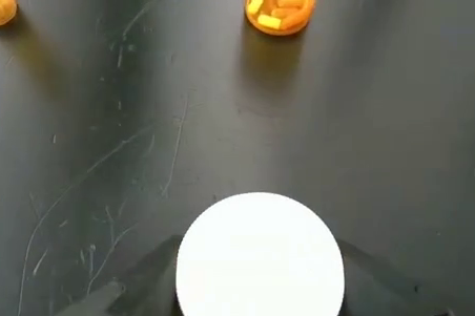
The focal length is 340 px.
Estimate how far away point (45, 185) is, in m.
0.167
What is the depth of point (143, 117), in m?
0.177
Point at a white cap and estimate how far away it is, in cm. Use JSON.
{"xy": [262, 282], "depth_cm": 9.4}
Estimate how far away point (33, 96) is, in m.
0.179
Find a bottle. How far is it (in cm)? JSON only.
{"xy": [279, 16], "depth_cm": 17.8}
